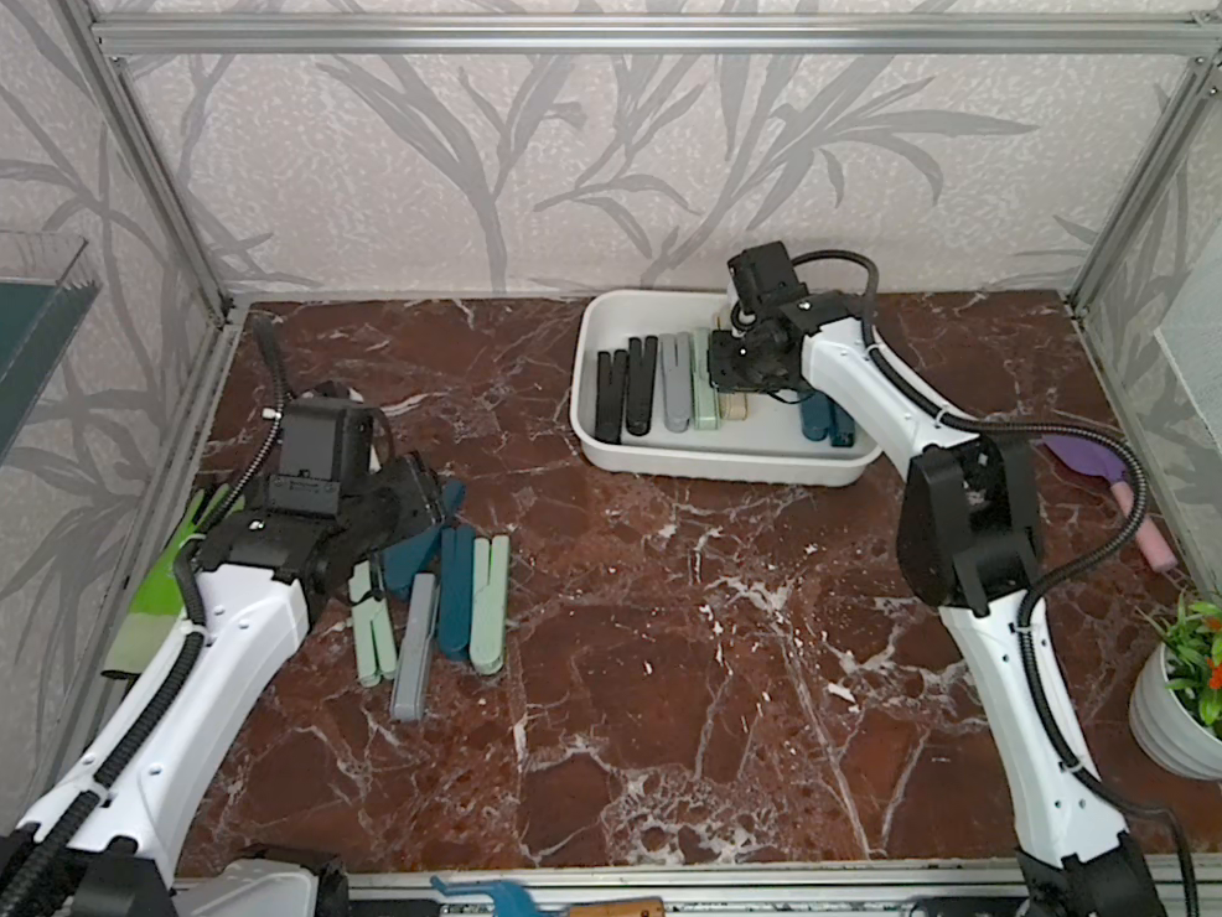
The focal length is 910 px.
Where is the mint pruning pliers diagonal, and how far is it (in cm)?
(707, 407), 107.8 cm
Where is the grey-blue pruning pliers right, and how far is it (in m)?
(677, 355), 1.137 m
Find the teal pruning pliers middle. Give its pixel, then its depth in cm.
(459, 544), 96.9 cm
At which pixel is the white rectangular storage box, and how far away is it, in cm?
(646, 400), 108.5 cm
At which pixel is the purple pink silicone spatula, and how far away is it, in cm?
(1082, 456), 104.8 cm
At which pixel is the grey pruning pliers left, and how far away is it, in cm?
(409, 690), 86.5 cm
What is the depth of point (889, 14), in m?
0.969
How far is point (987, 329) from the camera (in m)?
1.202
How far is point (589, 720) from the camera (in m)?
0.879
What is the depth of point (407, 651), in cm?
88.9
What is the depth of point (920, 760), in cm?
85.3
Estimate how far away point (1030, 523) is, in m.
0.684
